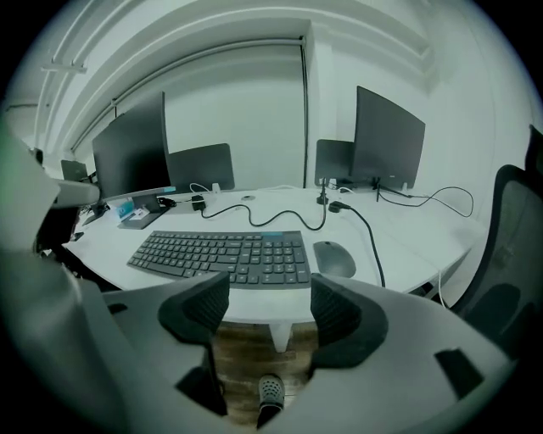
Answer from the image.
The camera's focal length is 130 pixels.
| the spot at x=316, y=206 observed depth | 0.46 m |
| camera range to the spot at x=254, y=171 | 0.89 m |
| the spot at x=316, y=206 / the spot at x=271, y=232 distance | 0.25 m |
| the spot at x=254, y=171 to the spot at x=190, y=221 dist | 0.61 m |
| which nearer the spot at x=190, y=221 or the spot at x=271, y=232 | The spot at x=271, y=232 |
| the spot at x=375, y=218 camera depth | 0.37 m |
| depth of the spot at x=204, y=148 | 0.55 m |
